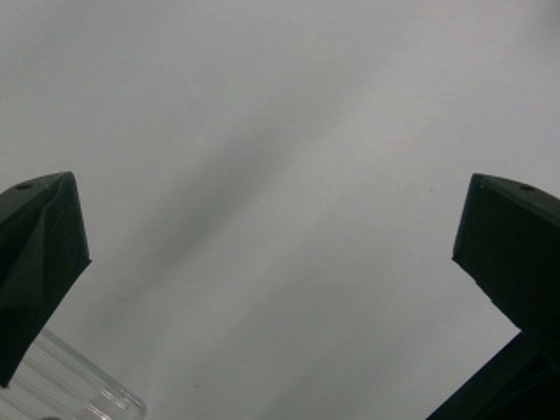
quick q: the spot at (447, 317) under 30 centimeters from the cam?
Yes.
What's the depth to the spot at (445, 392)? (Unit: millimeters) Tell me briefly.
Measured from the camera, the spot at (445, 392) is 217 millimeters away.
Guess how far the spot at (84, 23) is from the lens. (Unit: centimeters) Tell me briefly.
The spot at (84, 23) has a depth from the camera of 14 centimeters.
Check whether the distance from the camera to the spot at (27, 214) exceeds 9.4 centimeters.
No.
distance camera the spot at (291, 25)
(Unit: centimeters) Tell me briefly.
The camera sees the spot at (291, 25) at a depth of 16 centimeters.
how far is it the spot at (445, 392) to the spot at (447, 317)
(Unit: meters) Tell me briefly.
From the spot at (445, 392) to the spot at (447, 317) it is 0.05 meters.
